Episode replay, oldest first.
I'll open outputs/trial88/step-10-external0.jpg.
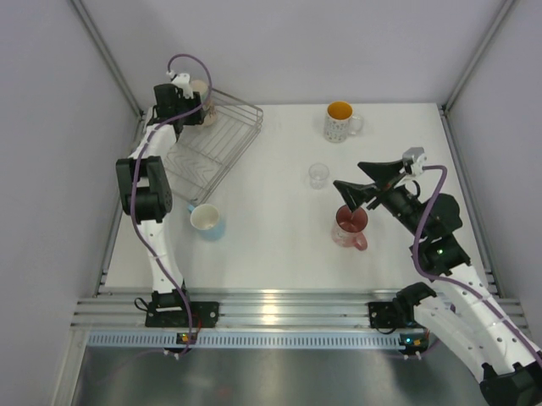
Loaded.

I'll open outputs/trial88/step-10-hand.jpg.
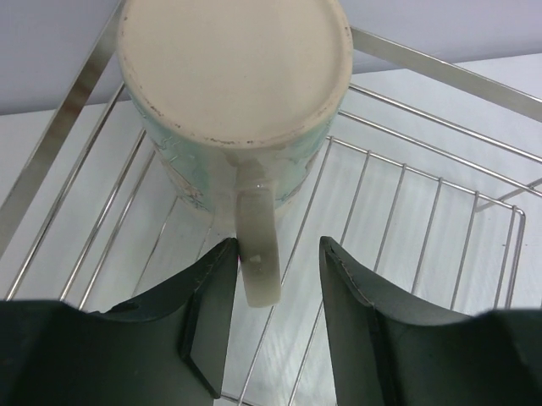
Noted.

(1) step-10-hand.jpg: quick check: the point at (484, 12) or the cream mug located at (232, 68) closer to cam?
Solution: the cream mug located at (232, 68)
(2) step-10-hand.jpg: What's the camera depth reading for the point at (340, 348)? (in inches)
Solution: 3.9 inches
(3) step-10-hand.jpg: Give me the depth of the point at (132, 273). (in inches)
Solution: 9.5 inches
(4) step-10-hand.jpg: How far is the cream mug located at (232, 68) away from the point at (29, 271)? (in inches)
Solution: 9.0 inches
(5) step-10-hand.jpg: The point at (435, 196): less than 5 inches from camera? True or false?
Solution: false
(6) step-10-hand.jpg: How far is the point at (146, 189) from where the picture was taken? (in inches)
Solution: 10.0 inches
